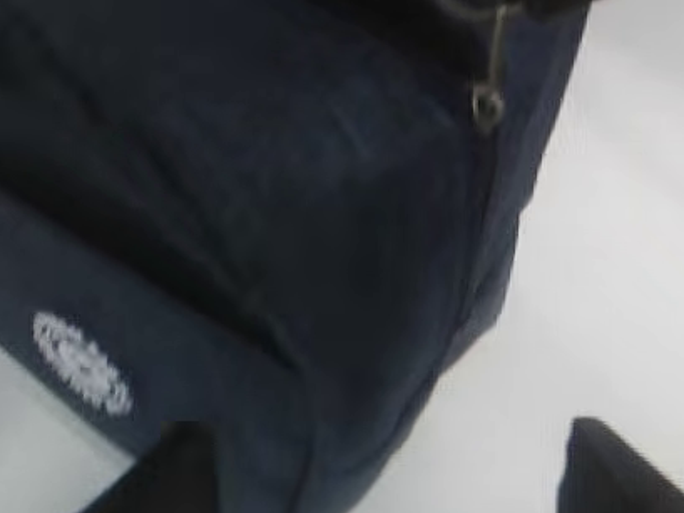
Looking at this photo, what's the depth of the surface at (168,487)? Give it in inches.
approximately 3.8 inches
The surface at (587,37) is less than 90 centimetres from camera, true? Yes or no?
yes
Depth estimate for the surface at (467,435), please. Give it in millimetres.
approximately 308 millimetres
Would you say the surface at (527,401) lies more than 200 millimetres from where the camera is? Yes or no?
yes
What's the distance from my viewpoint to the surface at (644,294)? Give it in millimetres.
approximately 341 millimetres
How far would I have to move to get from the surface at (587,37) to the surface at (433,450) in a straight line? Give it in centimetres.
approximately 21.3 centimetres
